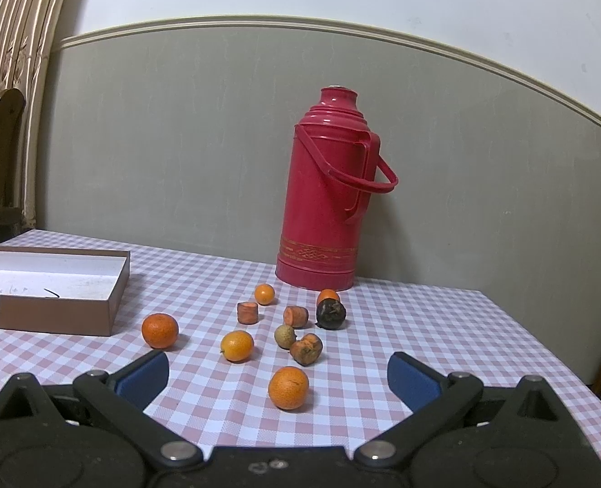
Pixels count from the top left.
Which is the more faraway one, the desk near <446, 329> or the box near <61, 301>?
The desk sits farther back.
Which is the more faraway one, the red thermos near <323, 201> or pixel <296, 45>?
Pixel <296, 45> sits farther back.
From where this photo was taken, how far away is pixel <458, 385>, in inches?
Depth: 3.2 inches.
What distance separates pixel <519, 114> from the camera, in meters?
Roughly 0.654 meters.
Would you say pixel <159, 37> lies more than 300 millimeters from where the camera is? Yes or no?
Yes.
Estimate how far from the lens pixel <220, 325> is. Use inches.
16.4 inches.
